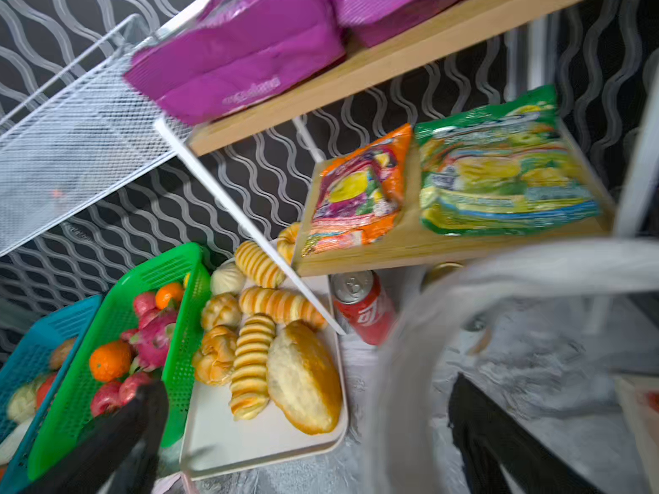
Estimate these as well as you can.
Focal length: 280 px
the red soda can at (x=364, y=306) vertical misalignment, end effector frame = down 5.3 inches
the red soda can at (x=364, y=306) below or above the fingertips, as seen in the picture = above
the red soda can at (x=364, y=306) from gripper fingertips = 9.7 inches
